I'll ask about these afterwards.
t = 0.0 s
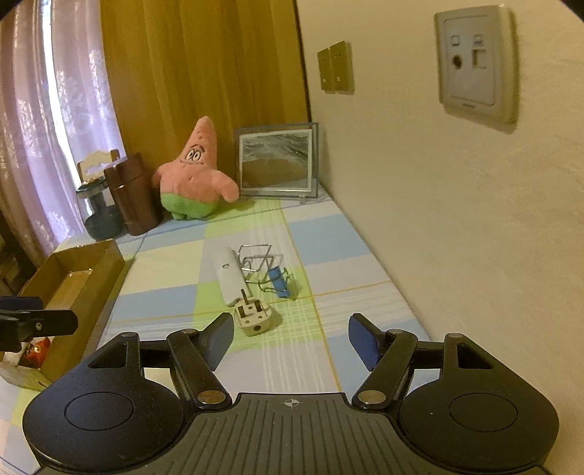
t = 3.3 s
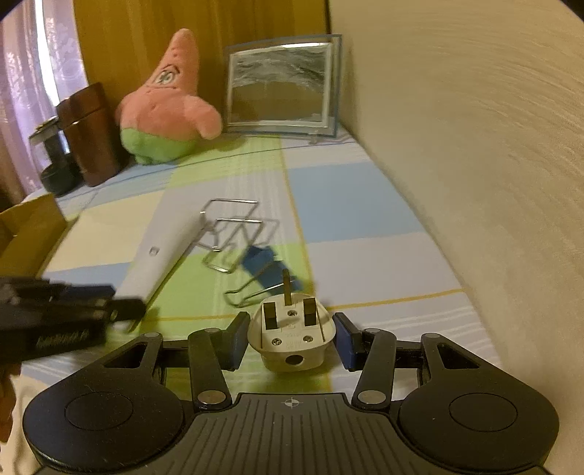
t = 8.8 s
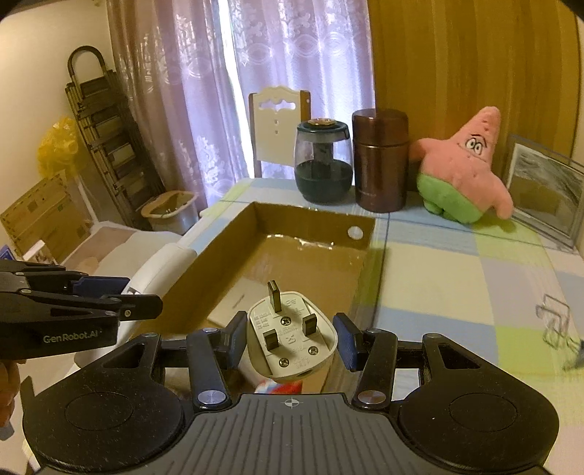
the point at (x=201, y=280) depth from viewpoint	36.6 centimetres
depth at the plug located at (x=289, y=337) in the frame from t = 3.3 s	12.4 centimetres
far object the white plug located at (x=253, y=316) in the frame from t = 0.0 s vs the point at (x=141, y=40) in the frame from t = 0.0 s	the point at (x=141, y=40) in the frame from t = 0.0 s
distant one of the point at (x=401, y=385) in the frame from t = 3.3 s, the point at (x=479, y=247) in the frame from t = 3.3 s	the point at (x=479, y=247) in the frame from t = 3.3 s
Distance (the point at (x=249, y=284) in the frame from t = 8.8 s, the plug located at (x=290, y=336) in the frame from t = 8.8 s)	27.6 centimetres
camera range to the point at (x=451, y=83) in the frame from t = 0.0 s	15.7 centimetres
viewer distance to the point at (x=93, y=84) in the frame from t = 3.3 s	32.8 centimetres
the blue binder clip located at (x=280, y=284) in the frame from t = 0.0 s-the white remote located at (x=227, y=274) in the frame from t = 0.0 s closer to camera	the blue binder clip
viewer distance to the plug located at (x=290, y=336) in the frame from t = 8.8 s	12.5 centimetres
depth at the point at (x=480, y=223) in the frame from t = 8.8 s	44.8 centimetres
